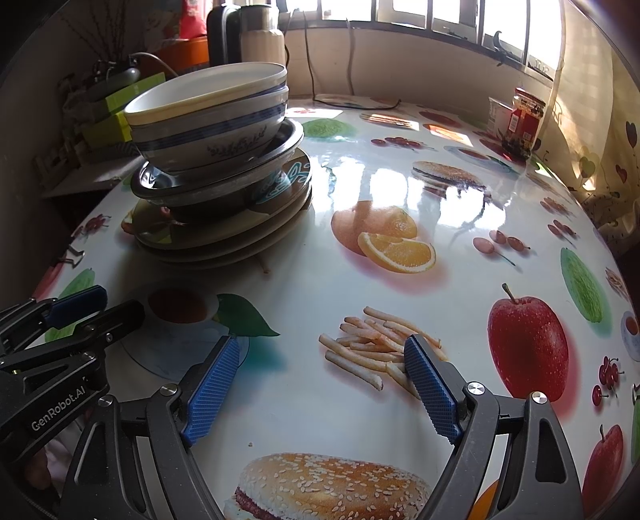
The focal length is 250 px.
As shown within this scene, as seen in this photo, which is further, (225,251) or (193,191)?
(225,251)

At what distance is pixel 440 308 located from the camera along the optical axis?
0.133m

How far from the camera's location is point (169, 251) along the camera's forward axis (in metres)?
0.129

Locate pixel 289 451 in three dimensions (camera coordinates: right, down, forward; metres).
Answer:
(-0.013, 0.080, 0.089)

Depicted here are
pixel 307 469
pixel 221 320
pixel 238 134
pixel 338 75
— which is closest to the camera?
pixel 307 469

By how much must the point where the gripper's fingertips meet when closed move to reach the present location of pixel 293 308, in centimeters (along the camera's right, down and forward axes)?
(-1.6, -1.6, 0.7)

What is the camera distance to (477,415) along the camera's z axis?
0.055 metres

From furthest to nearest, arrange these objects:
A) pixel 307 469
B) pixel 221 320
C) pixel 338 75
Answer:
pixel 338 75, pixel 221 320, pixel 307 469

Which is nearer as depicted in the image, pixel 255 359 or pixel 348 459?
pixel 348 459

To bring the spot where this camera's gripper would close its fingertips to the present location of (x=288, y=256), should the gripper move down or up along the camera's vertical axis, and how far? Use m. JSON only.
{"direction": "up", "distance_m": 0.046}

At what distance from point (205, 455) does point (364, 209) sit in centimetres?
19.6

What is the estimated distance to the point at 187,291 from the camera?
14.4cm

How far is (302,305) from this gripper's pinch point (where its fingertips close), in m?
0.022

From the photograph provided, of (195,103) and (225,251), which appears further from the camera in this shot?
(225,251)

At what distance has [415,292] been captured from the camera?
5.53 inches

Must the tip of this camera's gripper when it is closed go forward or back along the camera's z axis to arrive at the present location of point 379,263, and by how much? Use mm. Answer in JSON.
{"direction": "forward", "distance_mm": 26}

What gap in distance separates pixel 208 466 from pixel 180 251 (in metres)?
0.119

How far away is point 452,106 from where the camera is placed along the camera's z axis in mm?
467

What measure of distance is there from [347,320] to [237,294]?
6.7 cm

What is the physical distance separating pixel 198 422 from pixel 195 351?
6.3cm

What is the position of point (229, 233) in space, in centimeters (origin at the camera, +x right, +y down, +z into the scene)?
(-4.9, -2.1, 12.7)

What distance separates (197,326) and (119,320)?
0.050m

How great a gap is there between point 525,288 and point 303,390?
0.566 ft

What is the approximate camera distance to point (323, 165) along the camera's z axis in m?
0.237

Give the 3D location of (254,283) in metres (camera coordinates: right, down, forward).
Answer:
(-0.040, 0.007, 0.147)

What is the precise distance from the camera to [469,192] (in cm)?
21.2

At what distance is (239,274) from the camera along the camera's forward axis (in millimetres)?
152
